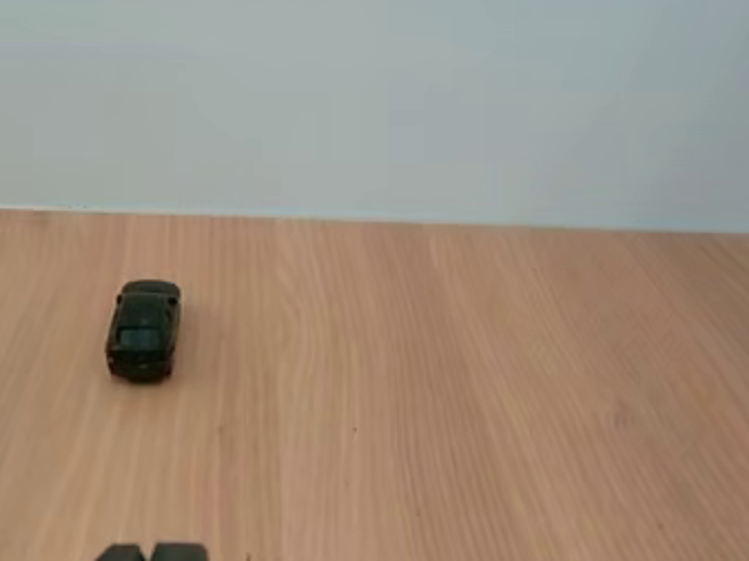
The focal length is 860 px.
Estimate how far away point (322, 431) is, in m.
0.338
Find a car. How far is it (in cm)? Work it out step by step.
Pixel: (140, 327)
Edge pixels: (108, 326), (177, 335)
Size in the image = sqrt((177 - 108)^2 + (335 - 326)^2) = 70 px
Physical size ≈ 2.9 cm
Distance from the camera = focal length * physical size / size in the image = 860 * 2.9 / 70 = 35.6 cm
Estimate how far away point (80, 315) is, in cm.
39.9
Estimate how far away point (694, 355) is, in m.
0.390
